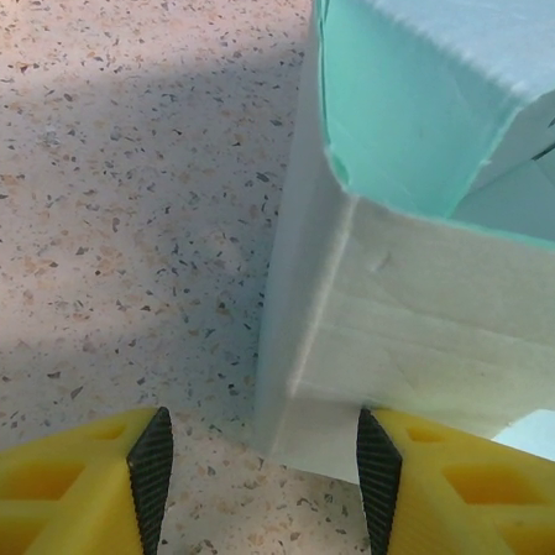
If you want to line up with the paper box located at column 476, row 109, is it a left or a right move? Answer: Right.
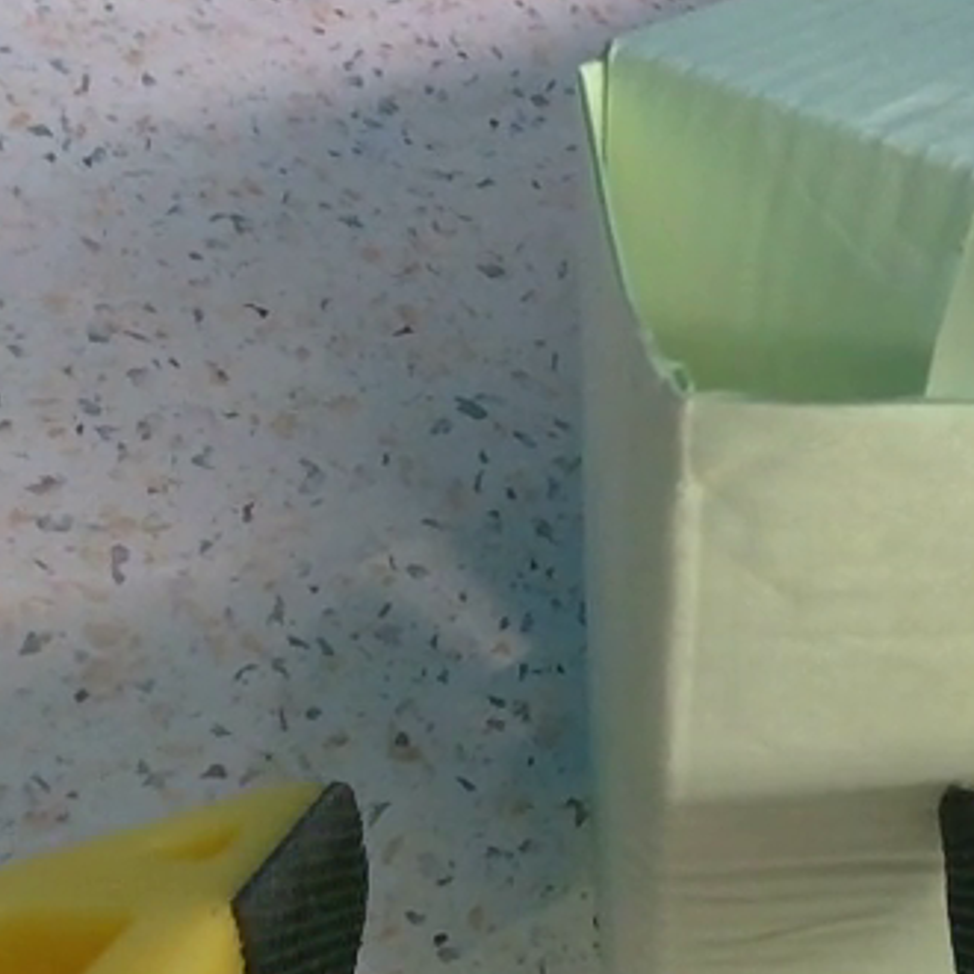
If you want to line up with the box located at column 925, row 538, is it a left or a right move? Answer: Right.
